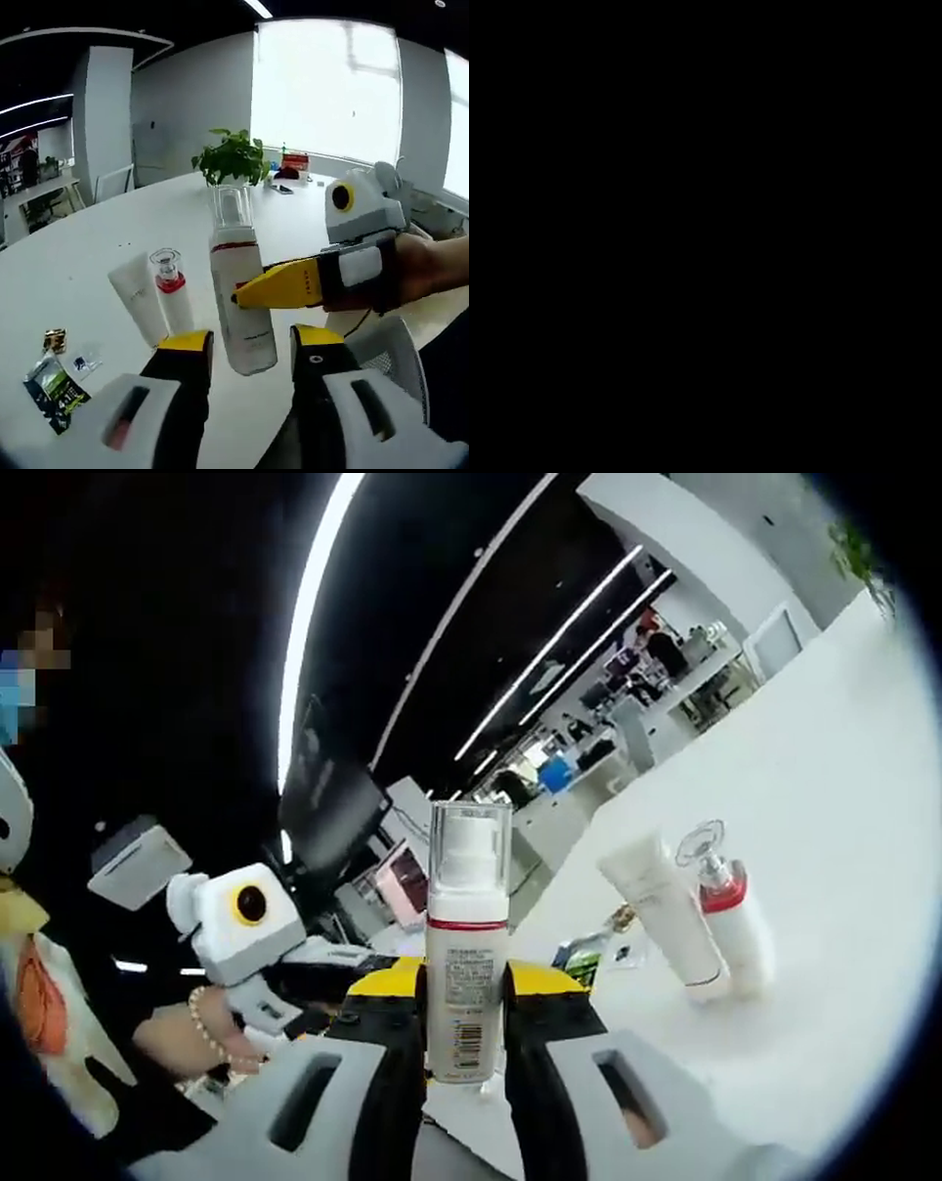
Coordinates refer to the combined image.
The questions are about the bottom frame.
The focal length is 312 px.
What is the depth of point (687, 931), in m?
0.19
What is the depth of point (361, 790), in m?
0.69
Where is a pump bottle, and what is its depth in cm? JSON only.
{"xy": [466, 944], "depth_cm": 9.9}
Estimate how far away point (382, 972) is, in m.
0.10
